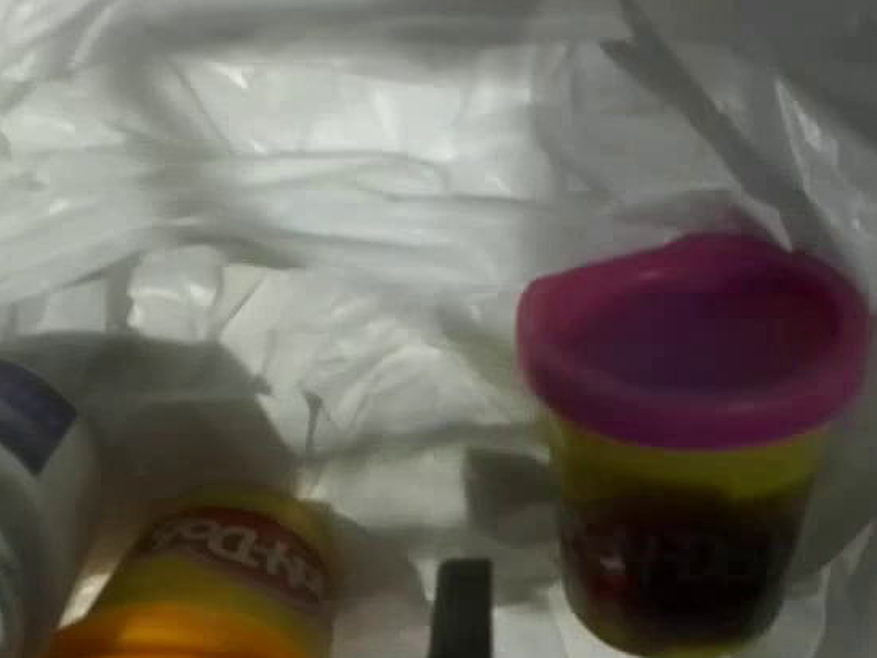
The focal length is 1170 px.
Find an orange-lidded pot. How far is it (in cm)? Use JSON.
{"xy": [204, 629], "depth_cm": 17.1}
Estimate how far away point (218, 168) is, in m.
0.18
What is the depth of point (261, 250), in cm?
18.9
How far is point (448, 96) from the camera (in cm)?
17.6
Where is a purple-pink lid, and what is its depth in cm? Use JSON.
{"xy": [695, 341], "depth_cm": 16.5}
